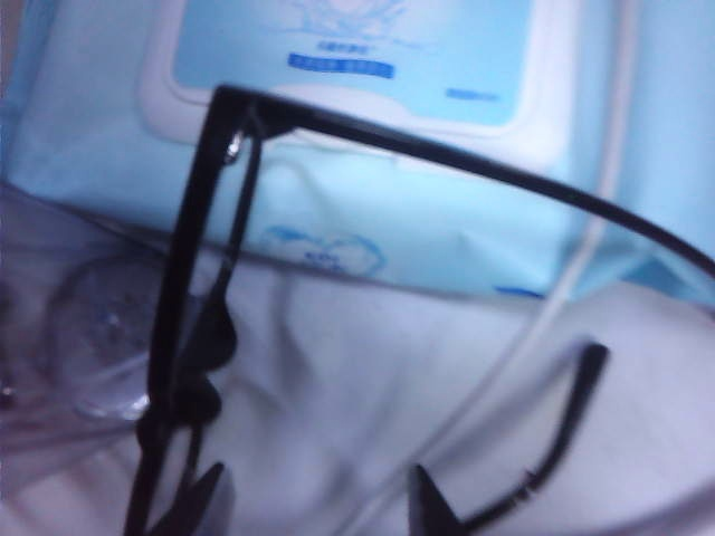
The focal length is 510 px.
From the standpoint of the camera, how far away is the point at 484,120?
5.01 inches

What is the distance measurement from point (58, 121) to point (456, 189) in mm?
115

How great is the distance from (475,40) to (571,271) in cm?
6.3

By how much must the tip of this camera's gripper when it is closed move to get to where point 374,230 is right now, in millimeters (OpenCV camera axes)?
(11, -49, 44)

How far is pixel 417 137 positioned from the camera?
0.130m

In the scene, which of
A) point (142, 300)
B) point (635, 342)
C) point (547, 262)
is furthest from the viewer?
point (142, 300)

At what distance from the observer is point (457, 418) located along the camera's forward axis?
0.528 ft

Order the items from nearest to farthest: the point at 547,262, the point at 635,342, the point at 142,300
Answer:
the point at 547,262
the point at 635,342
the point at 142,300

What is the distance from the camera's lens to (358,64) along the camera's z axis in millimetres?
132

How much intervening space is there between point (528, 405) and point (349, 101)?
4.15 inches

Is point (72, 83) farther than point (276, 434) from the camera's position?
No

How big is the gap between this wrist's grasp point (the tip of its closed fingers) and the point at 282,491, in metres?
0.083

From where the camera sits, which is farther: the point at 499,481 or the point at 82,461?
the point at 82,461

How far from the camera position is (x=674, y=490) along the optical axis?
149 millimetres

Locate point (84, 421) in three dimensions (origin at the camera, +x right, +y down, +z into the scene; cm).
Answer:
(-9.9, 5.3, 17.8)

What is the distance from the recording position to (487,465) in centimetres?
15.8

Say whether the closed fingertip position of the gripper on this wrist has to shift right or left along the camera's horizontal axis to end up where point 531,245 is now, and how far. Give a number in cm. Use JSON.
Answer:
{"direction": "right", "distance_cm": 5.1}

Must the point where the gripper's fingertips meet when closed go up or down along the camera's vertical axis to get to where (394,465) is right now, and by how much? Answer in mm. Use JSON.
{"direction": "down", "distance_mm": 25}

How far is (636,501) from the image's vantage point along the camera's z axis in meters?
0.150

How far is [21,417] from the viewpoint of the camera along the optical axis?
0.178 meters

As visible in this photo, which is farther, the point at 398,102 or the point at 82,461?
the point at 82,461

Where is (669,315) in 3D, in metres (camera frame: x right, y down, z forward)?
(0.091, 0.014, 0.153)

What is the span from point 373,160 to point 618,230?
63 mm

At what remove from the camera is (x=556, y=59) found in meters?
0.125

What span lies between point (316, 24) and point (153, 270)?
9.9 centimetres

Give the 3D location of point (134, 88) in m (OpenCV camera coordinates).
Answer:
(-0.064, -0.050, 0.142)
